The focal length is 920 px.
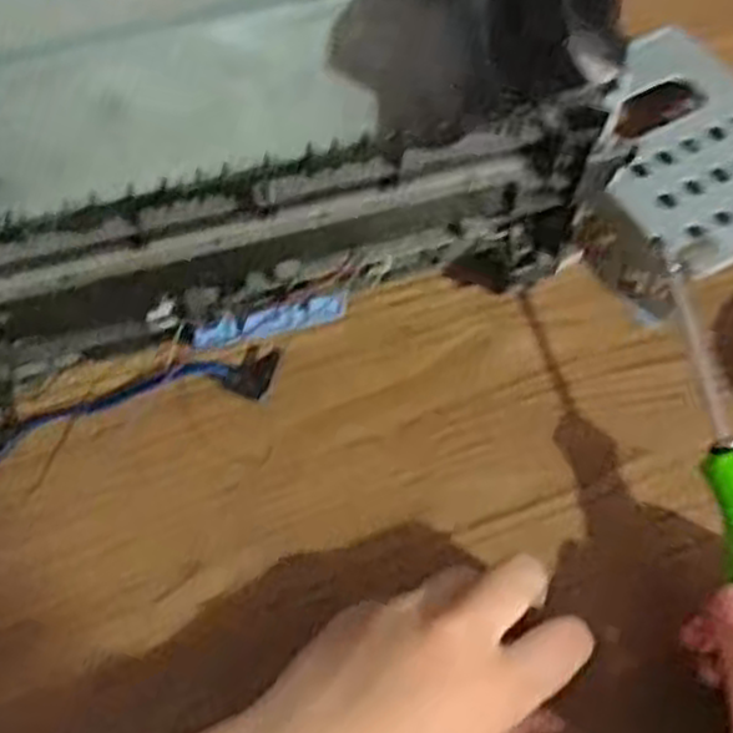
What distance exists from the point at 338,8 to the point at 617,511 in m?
0.26

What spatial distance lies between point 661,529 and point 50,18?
354 millimetres

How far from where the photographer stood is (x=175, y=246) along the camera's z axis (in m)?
0.33

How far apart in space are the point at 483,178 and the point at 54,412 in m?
0.22

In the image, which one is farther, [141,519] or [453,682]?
[141,519]

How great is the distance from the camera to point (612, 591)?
0.40 meters

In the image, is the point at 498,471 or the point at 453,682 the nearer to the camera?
the point at 453,682

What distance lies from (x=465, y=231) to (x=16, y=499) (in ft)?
0.72

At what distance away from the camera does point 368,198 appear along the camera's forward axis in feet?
1.13

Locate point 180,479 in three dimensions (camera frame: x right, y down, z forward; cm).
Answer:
(-8.2, 4.7, 40.6)

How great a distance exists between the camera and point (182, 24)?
0.42 meters

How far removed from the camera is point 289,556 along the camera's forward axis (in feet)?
1.30

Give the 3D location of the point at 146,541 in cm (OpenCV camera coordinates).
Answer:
(-9.4, 7.1, 39.7)

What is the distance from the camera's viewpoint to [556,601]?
1.295 feet

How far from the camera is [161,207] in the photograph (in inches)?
12.11

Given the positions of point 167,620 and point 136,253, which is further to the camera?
point 167,620

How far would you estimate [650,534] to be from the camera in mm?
408

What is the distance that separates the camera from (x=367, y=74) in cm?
42.9

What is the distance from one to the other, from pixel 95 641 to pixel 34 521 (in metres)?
0.06

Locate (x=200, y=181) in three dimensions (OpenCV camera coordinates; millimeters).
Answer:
(-56, -63, 302)

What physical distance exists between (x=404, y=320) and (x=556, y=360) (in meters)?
0.07
